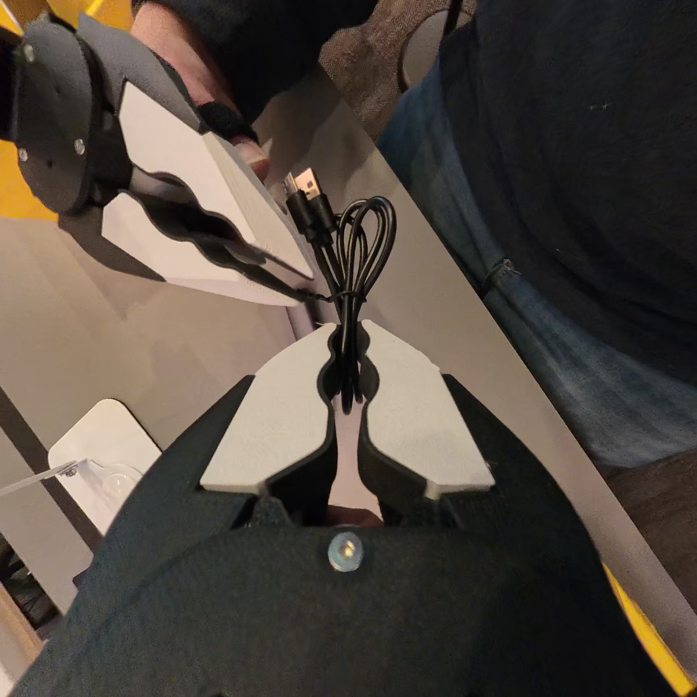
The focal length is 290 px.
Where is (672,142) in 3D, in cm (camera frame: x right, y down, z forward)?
(14.9, -9.4, 13.4)

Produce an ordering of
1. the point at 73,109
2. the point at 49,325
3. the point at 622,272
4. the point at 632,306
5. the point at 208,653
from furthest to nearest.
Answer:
1. the point at 49,325
2. the point at 632,306
3. the point at 622,272
4. the point at 73,109
5. the point at 208,653

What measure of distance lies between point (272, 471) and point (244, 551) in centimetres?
1.8

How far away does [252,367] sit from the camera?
33.1 cm

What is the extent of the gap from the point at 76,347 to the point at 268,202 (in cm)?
40.9

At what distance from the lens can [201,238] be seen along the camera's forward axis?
12.7cm

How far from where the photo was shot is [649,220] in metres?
0.16

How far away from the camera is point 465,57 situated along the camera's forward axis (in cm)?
26.4

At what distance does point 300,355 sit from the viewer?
4.06 inches

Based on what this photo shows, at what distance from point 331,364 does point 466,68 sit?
0.33 metres

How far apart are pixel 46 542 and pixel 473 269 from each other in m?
0.71

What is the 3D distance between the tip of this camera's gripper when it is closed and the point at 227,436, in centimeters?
8.3

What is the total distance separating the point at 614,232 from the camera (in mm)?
178

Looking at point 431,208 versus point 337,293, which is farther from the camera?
point 431,208

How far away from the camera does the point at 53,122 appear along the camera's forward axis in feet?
0.41

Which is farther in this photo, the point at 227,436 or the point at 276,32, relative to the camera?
the point at 276,32

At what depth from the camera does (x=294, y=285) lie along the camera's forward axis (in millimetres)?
306

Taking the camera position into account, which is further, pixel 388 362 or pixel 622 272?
pixel 622 272

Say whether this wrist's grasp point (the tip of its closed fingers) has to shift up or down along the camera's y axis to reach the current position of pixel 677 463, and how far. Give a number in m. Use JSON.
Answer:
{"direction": "down", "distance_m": 0.363}

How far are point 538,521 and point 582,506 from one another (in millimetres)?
328

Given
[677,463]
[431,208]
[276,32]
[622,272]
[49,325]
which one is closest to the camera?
[276,32]

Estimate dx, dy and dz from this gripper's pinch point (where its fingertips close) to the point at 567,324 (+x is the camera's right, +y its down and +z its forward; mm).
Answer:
(201, -12, 125)

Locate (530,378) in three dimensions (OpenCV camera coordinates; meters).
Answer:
(0.174, 0.028, 0.279)

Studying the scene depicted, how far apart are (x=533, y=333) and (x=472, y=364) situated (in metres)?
0.07

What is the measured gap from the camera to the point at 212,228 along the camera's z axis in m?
0.15

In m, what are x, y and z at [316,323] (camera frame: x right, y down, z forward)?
(-0.033, -0.025, 0.299)

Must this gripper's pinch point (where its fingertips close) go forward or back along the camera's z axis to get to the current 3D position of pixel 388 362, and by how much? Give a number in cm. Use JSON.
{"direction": "back", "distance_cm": 4.4}
